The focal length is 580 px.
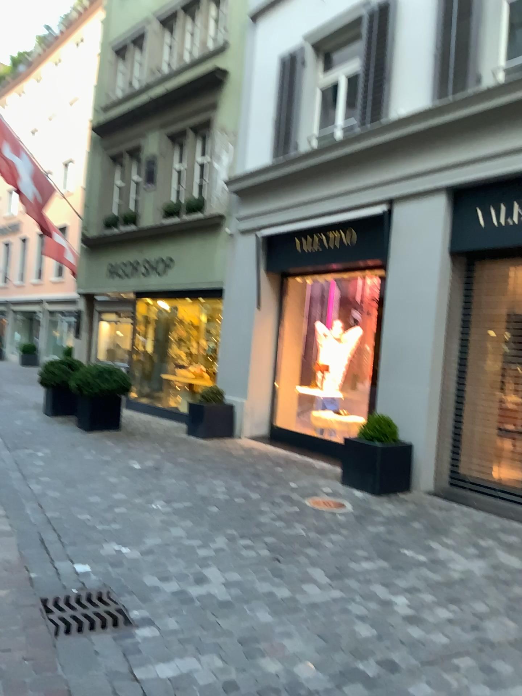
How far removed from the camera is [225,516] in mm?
4449

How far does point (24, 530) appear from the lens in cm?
394

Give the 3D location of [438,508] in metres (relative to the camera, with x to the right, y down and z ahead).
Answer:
(1.52, 1.44, 4.95)

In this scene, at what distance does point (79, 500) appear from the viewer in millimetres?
4684

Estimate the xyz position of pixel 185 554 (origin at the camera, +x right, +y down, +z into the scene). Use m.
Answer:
(-0.47, 1.35, 3.65)

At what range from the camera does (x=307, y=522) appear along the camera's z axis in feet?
14.6

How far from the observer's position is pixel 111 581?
3.19 m

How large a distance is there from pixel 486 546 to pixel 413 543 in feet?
1.71

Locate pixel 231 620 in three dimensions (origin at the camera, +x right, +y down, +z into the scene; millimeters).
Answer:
(-141, 1367, 2832)

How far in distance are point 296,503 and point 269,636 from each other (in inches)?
88.6

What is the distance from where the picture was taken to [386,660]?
254cm

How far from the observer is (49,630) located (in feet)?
8.61

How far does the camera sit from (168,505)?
15.2 ft

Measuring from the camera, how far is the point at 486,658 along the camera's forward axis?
2.63m
